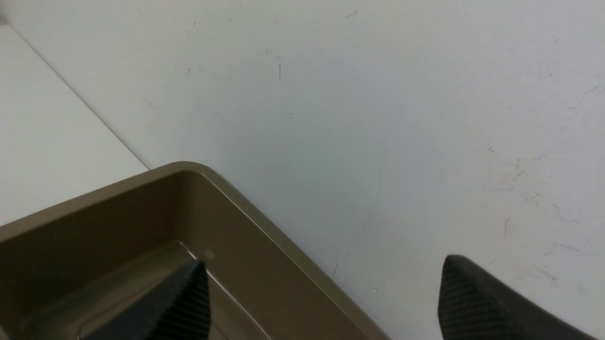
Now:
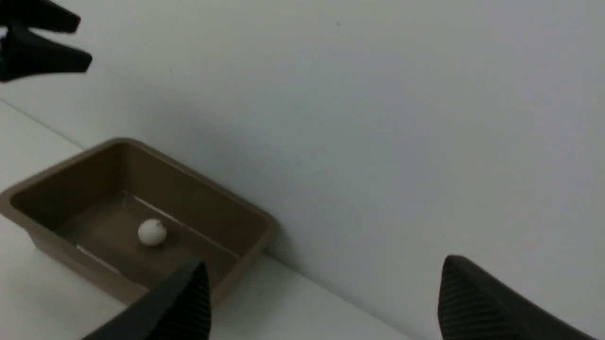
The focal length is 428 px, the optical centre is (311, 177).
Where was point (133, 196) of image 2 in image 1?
[187, 251]
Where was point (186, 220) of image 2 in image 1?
[257, 305]
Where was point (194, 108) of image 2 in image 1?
[304, 139]
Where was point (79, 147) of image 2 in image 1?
[140, 162]
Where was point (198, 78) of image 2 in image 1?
[321, 91]
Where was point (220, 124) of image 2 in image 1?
[341, 174]
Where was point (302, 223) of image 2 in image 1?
out of view
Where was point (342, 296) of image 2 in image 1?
out of view
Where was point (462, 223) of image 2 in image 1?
out of view
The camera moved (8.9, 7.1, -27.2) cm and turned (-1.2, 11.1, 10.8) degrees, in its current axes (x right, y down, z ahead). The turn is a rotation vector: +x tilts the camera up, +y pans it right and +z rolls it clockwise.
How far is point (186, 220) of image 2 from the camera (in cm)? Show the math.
Match in image 1: (257, 305)
Lens distortion: small
Without the rotation = (257, 305) rotated by (1.2, -11.1, -10.8) degrees = (196, 316)
Shift in y = 316 - 220 = 96 px
Pixels from centre = 316 - 177 = 139 px
Depth = (focal length * move down - pixels from centre * move ahead) / shift = (428 * 7.1 - 139 * (-27.2)) / 96 = (3038.8 - (-3780.8)) / 96 = 6819.6 / 96 = 71.0 cm
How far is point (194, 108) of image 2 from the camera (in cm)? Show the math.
Match in image 1: (304, 139)
Lens distortion: small
Without the rotation = (304, 139) rotated by (1.2, -11.1, -10.8) degrees = (212, 139)
Shift in y = 139 - 108 = 31 px
Pixels from centre = 139 - 177 = -38 px
Depth = (focal length * move down - pixels from centre * move ahead) / shift = (428 * 7.1 - (-38) * (-27.2)) / 31 = (3038.8 - 1033.6) / 31 = 2005.2 / 31 = 64.7 cm
